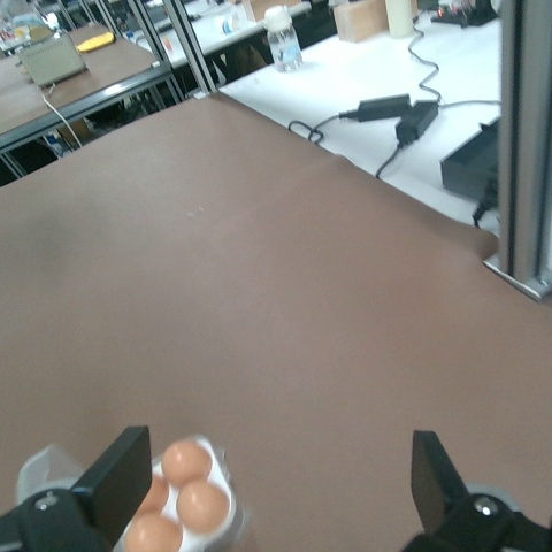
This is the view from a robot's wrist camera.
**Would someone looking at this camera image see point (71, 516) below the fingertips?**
Yes.

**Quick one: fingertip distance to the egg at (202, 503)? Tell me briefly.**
Distance from the fingertips to the egg at (202, 503): 24.7 cm.

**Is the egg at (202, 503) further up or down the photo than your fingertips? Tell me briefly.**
The egg at (202, 503) is further down in the photo.

